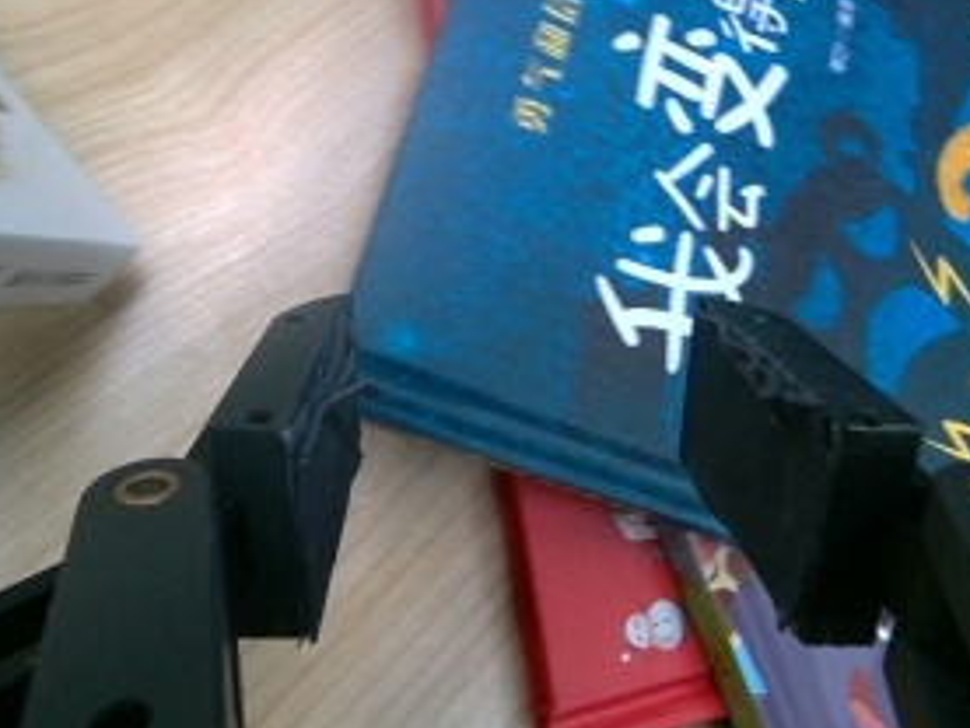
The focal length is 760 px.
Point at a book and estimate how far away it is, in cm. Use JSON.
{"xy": [614, 659], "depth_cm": 14.7}
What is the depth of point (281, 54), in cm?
16.9
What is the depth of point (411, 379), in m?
0.13
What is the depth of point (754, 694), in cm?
14.3
